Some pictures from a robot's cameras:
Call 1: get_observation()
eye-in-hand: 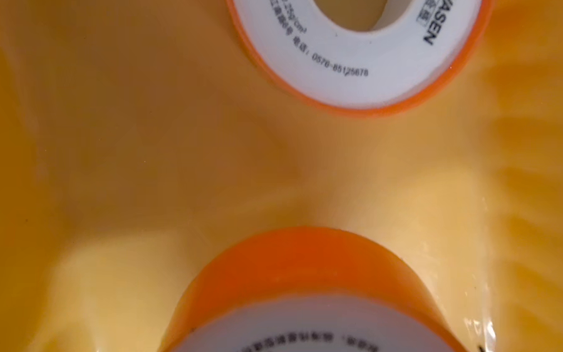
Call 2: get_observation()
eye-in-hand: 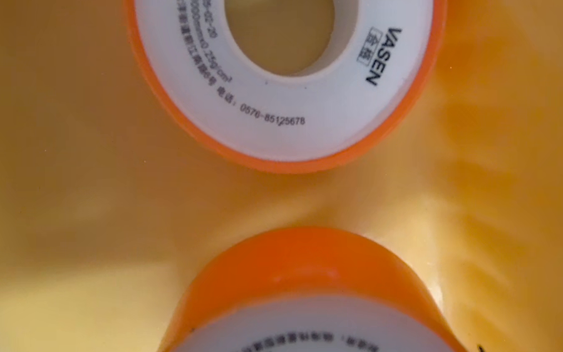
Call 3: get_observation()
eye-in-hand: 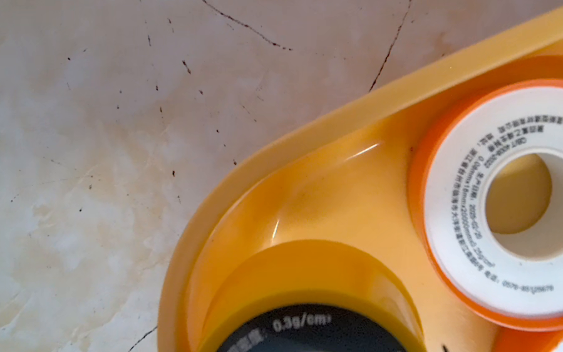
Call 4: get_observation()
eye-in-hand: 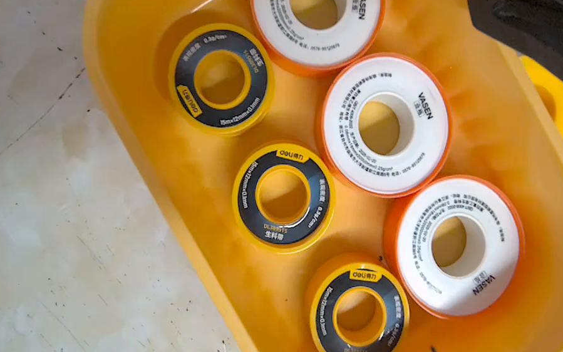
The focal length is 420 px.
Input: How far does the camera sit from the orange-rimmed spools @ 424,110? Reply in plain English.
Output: Its depth is about 0.216 m.
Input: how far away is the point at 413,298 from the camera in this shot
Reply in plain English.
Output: Close to 0.217 m.
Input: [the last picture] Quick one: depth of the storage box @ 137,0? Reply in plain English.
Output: I'd say 0.187 m.
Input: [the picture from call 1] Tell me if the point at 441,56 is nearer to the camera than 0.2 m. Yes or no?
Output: Yes.
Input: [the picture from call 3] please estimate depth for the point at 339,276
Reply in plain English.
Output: 0.085 m or so.
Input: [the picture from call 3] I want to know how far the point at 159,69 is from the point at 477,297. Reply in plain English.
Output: About 0.130 m apart.
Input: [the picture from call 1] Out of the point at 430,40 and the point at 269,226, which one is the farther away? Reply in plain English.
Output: It would be the point at 269,226.
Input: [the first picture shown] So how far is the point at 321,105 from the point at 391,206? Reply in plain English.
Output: The distance is about 0.046 m.
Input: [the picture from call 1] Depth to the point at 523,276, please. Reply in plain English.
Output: 0.134 m.
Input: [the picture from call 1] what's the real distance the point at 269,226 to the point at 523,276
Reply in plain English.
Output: I get 0.083 m.
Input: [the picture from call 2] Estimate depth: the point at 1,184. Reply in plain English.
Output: Roughly 0.112 m from the viewpoint.
